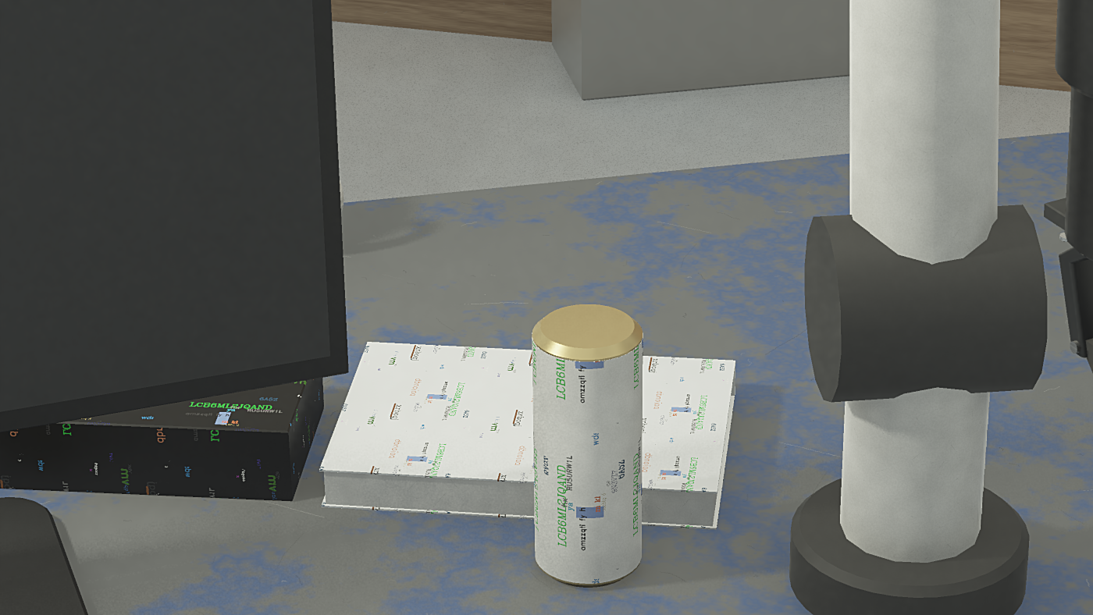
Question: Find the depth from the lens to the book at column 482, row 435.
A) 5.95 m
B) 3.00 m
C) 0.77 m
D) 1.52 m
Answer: D

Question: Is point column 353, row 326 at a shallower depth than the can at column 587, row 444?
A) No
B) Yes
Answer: A

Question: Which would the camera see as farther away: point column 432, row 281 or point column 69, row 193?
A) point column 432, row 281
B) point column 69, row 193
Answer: A

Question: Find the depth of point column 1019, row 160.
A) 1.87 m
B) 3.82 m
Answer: A

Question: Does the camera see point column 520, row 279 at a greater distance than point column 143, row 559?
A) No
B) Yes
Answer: B

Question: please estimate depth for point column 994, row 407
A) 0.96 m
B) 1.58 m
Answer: B

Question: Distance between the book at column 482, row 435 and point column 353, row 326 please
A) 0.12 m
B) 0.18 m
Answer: B

